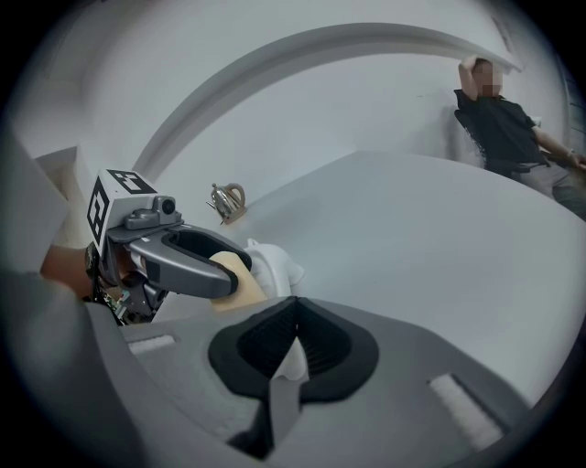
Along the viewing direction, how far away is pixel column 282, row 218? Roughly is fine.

approx. 16 inches

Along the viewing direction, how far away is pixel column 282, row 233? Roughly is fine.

approx. 13 inches

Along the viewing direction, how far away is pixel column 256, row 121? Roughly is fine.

approx. 23 inches

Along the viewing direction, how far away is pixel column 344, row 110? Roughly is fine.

approx. 23 inches

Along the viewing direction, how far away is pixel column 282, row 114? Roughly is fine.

approx. 23 inches

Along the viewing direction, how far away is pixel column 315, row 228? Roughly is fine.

approx. 11 inches

